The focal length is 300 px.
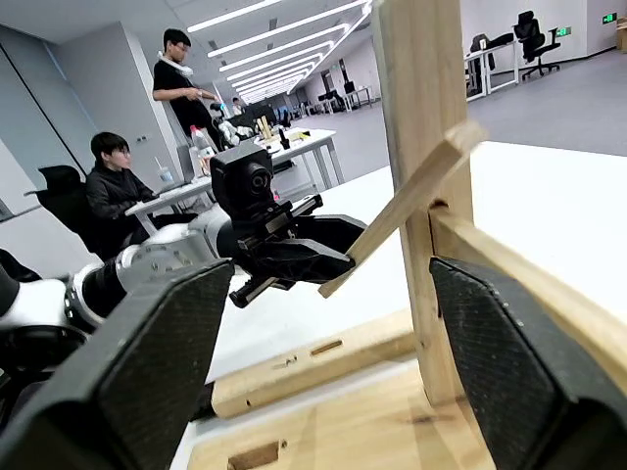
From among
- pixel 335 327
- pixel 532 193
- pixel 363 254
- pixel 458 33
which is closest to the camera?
pixel 458 33

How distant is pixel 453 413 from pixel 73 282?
329 millimetres

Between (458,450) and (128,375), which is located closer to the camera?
(128,375)

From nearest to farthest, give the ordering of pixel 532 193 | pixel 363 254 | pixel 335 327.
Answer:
pixel 363 254, pixel 335 327, pixel 532 193

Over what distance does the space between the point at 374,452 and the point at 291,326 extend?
0.19 m

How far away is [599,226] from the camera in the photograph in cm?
31.5

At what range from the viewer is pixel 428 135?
0.14 metres

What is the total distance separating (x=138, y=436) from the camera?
0.185ft

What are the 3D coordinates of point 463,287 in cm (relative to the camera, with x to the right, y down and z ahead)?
(3.6, 1.0, 7.8)

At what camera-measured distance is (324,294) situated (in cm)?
19.9

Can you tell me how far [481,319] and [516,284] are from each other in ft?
0.04

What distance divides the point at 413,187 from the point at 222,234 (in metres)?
0.17

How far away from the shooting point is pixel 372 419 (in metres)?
0.20

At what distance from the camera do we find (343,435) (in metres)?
0.20

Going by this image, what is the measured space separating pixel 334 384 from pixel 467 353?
20.3 cm

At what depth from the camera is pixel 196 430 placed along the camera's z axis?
26.9cm

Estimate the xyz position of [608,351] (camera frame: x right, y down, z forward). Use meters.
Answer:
(0.060, 0.022, 0.062)

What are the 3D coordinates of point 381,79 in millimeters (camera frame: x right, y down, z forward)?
(26, -80, 141)

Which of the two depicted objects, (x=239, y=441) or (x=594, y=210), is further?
(x=594, y=210)

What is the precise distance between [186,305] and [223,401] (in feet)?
0.75

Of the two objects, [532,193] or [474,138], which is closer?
[474,138]

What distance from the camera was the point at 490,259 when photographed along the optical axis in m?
0.10

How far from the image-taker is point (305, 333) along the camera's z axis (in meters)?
0.33
